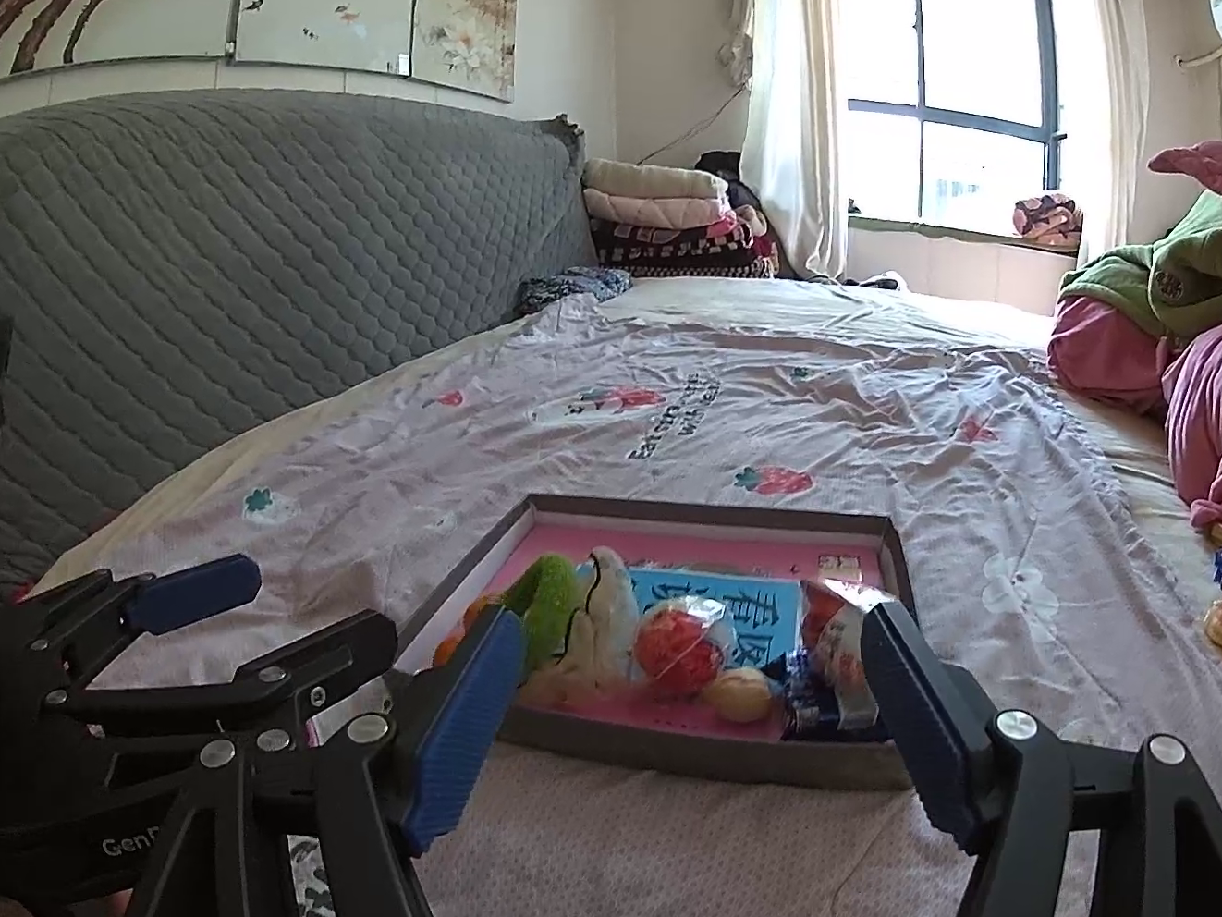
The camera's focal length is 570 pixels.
the red ball at pixel <678, 655> depth (from camera): 27.4cm
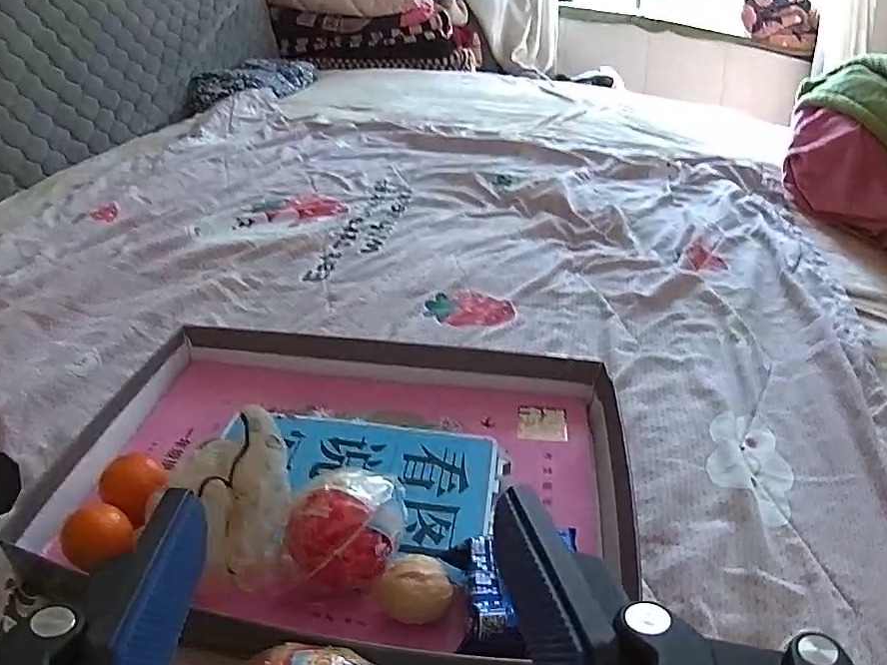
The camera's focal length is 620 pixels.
the red ball at pixel <330, 541> depth (from camera): 24.7cm
